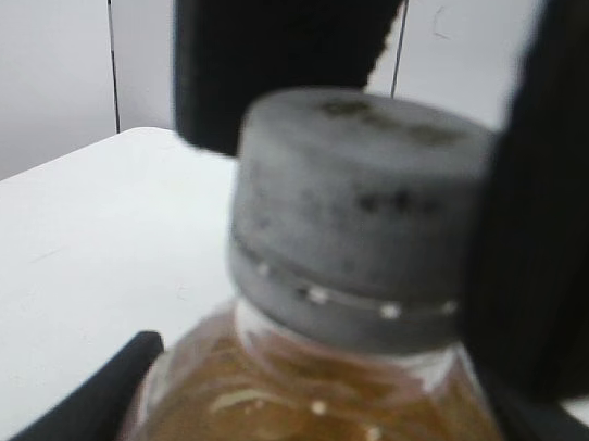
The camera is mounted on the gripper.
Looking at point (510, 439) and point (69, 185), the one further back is point (69, 185).
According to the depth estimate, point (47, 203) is 461 mm from the camera.
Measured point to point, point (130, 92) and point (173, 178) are 225 mm apart.
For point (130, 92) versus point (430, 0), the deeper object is point (130, 92).
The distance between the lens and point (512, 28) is 516 mm.
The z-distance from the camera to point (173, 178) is 541 mm.
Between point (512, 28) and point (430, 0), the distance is 82 mm.
